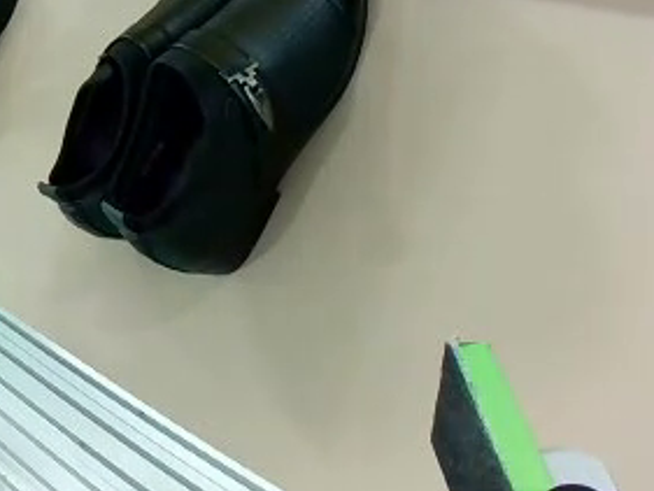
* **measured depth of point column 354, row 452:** 49 centimeters
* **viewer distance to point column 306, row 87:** 52 centimeters
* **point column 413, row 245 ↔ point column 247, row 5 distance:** 18 centimeters
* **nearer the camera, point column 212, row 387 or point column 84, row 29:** point column 212, row 387
